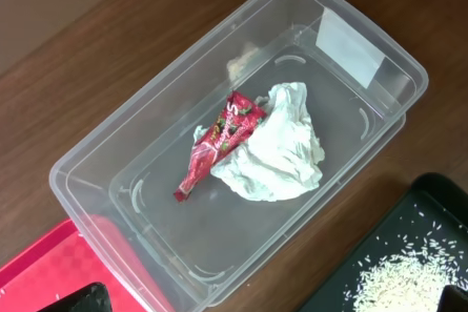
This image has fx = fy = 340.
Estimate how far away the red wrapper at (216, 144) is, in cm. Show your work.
Actual size ≈ 13.6 cm
Opposite edges: (176, 198), (250, 101)
Size in pixels = √((250 - 176)² + (198 - 101)²) = 122 px
Distance = focal length × actual size / size in pixels = 340 × 13.6 / 122 = 37.9 cm
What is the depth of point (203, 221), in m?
0.388
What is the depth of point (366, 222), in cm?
38.4
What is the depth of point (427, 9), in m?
0.453
